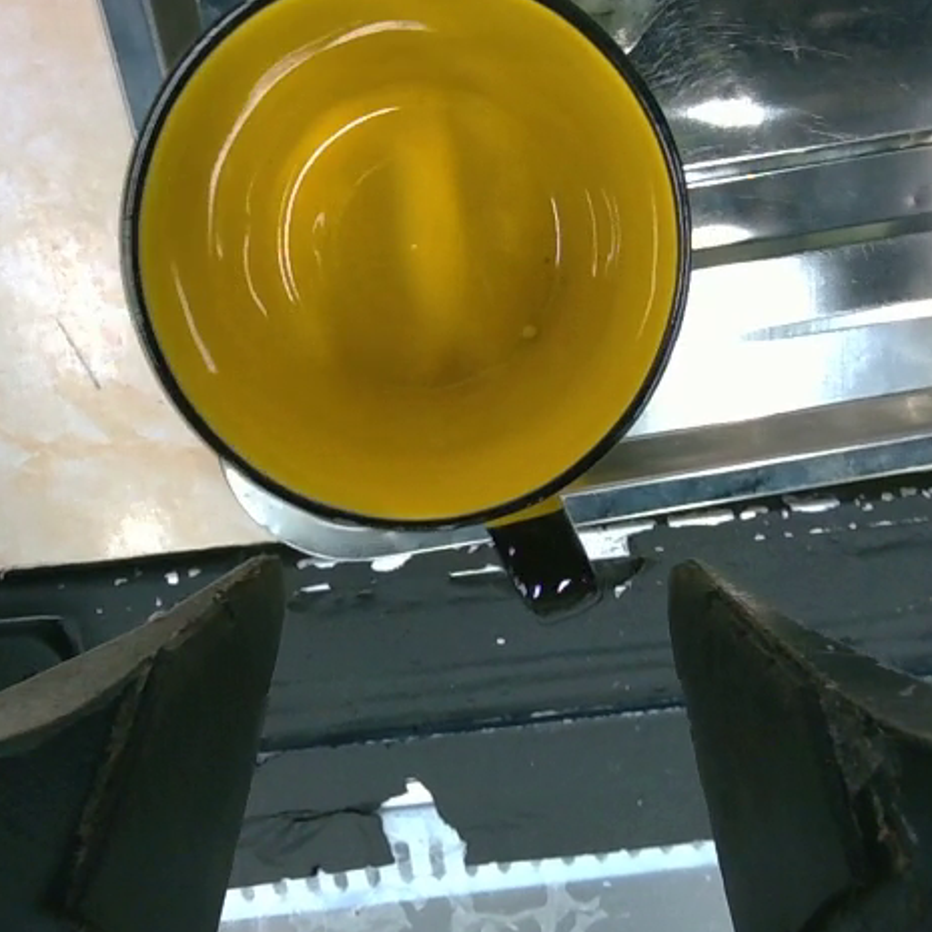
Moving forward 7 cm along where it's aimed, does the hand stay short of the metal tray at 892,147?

yes

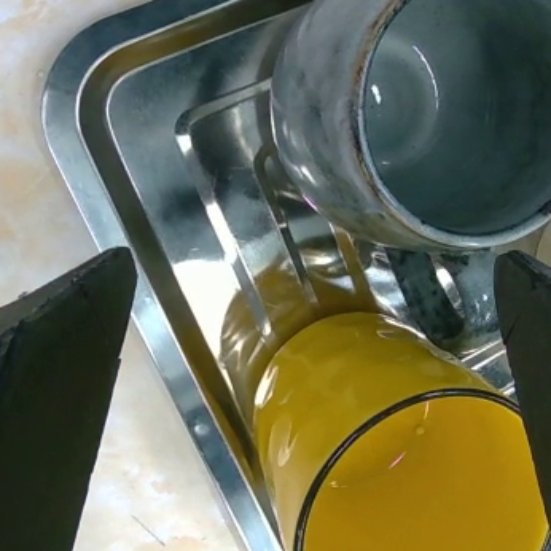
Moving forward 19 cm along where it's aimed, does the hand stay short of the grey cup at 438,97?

no

